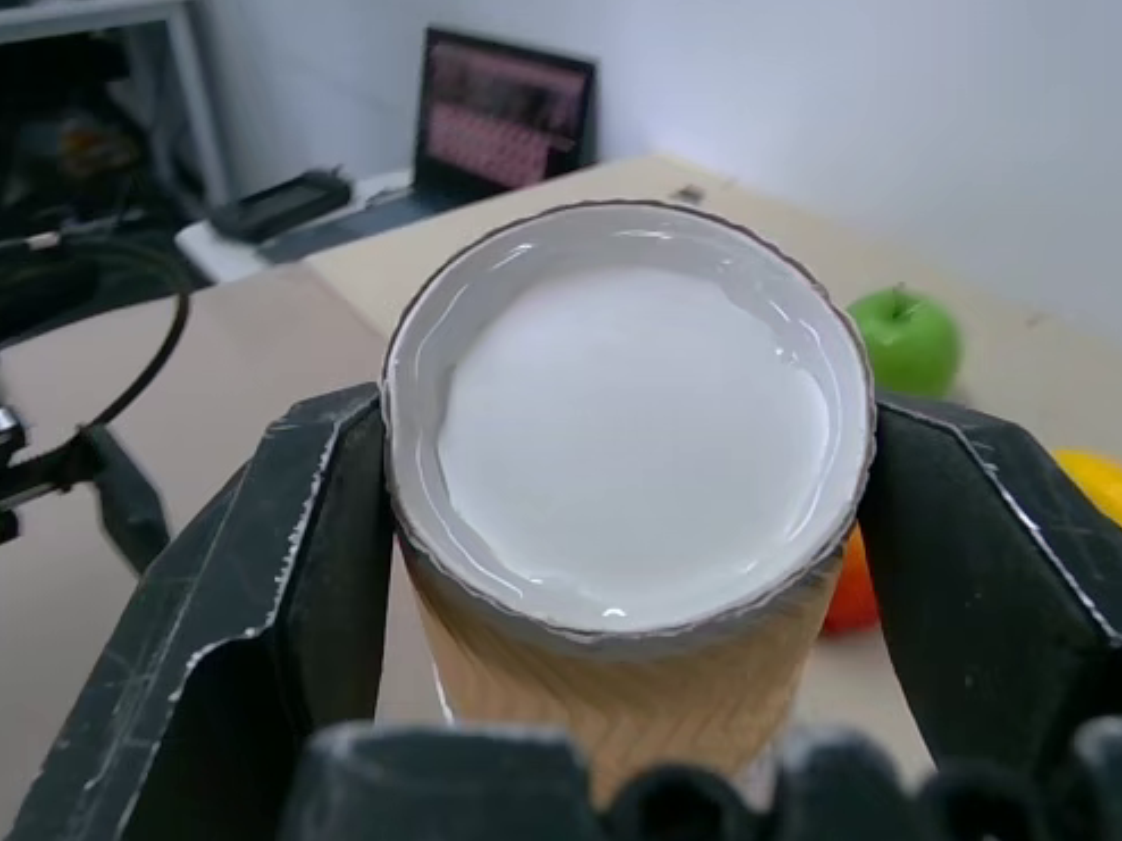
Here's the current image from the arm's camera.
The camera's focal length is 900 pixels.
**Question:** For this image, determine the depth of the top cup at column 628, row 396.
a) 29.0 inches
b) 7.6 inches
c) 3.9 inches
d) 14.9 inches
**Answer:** c) 3.9 inches

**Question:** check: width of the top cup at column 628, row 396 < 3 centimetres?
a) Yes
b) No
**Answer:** b) No

